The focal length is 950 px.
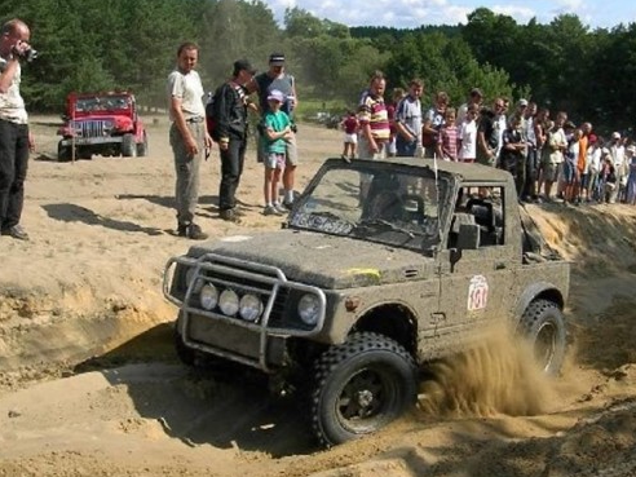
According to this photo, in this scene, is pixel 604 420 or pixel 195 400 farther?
pixel 195 400

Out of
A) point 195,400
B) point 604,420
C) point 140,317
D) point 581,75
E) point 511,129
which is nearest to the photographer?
point 604,420

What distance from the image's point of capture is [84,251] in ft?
30.9

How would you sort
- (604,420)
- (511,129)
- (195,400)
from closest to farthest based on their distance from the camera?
1. (604,420)
2. (195,400)
3. (511,129)

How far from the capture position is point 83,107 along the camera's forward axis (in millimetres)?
23582

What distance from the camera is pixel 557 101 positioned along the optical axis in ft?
233

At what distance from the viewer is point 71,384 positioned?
6.87 m

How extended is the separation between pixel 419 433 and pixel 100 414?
220 centimetres

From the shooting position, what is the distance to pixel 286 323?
6.28 m

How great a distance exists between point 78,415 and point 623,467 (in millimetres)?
3591

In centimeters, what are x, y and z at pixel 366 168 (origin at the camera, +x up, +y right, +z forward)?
(56, 39, 764)

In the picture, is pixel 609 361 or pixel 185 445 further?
pixel 609 361

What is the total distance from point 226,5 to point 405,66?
628 inches

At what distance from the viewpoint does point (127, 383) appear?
277 inches

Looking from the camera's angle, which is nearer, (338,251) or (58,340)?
(338,251)

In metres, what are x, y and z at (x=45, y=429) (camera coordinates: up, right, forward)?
(-1.26, -1.80, 6.32)

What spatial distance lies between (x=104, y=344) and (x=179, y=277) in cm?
165

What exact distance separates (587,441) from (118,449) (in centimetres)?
291

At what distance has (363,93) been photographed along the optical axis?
13058 mm

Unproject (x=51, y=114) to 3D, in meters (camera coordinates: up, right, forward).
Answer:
(6.49, -13.96, 50.07)

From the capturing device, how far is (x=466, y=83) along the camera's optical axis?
66.7 metres

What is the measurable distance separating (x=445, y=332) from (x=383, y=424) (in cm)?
89

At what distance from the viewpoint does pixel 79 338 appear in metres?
8.25
